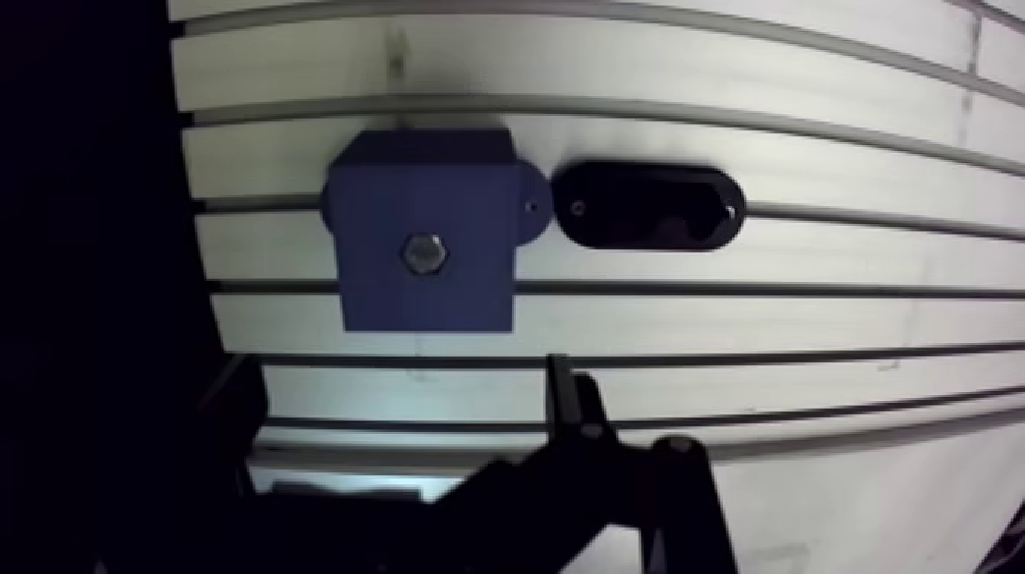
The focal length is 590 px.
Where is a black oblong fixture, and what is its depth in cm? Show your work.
Position in the image: (632, 206)
Edges: (646, 250), (650, 164)
Span in pixels = √((650 - 646)² + (250 - 164)²) = 86 px
Physical span ≈ 4.4 cm
Distance from the camera = focal length · physical span / span in pixels = 590 · 4.4 / 86 = 30.2 cm
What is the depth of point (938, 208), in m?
0.305
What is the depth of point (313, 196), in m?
0.301
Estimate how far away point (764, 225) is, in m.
0.310
